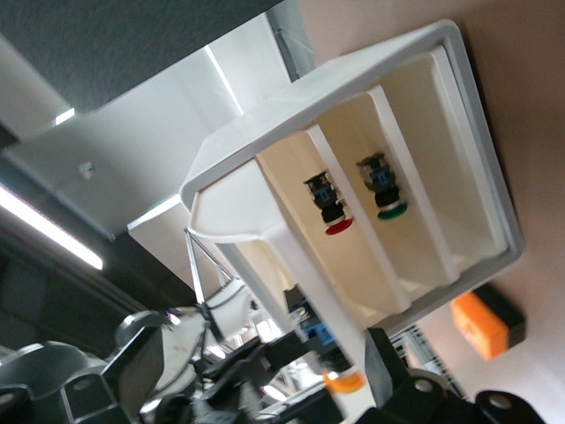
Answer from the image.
The depth of pixel (214, 302) is 26.4 in.
Between pixel (478, 328) and pixel (448, 68), the one more in the foreground is pixel (448, 68).
The vector from pixel (282, 212) to pixel (365, 169) has a length of 9.7 in.
As the crow flies, pixel (478, 328) to pixel (214, 302) is 18.0 in.
Relative to the camera, pixel (282, 212) sits at a depth of 7.5 in.
